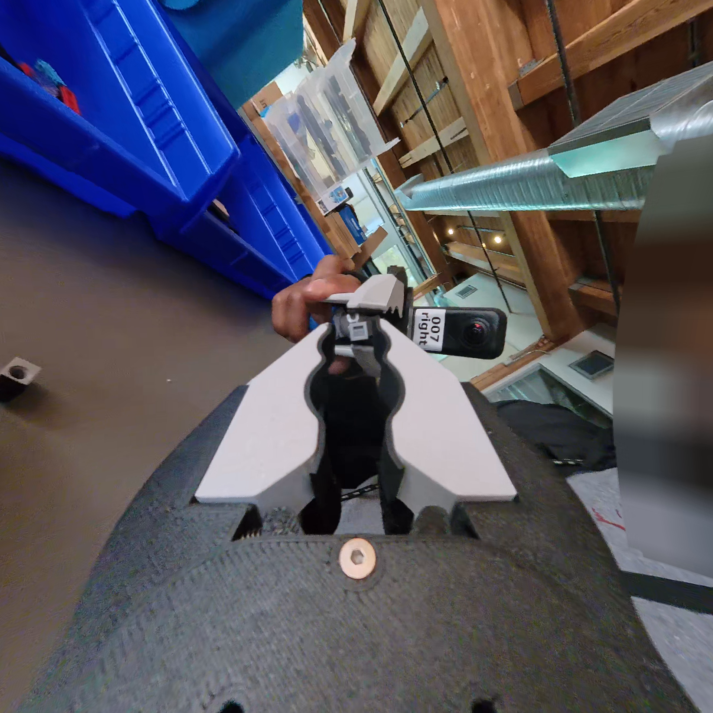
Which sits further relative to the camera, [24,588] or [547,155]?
[547,155]

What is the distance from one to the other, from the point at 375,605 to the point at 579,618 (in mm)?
30

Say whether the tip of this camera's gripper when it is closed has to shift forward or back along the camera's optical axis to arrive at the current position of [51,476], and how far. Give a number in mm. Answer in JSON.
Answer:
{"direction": "back", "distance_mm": 44}

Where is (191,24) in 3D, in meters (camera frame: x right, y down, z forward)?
(-0.198, -0.398, 0.359)

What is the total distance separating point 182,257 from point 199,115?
0.375ft

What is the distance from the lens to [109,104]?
23.9 cm

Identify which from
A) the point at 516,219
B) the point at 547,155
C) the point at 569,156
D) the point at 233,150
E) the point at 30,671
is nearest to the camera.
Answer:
the point at 30,671

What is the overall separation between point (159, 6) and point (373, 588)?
0.531 m

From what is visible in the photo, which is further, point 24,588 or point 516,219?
point 516,219

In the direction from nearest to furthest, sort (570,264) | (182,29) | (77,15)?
(77,15) < (182,29) < (570,264)

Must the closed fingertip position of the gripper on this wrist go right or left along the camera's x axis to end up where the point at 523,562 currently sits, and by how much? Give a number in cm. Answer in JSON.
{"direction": "right", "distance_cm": 2.9}

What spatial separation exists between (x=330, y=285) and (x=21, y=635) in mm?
186

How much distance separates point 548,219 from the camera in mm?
3593

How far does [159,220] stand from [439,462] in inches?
10.38

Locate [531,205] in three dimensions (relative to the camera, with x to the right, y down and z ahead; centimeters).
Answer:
(152.4, -131.0, 260.3)

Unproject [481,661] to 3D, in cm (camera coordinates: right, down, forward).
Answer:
(1.7, 4.1, 4.0)

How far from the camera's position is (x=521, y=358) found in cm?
450.4

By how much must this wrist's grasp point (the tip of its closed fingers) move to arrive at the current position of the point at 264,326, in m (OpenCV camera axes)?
(-0.113, -0.021, 0.218)

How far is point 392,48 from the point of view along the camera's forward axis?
485.2cm

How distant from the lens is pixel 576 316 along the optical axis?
4.206 m

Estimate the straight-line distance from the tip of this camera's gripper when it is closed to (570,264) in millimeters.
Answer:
4782

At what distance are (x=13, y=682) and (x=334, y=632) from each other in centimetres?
10.4

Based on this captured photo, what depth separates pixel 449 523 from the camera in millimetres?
65

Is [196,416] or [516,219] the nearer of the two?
[196,416]

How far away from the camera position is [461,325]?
27.0cm

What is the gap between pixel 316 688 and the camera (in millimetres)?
38

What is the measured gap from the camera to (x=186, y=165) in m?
0.224
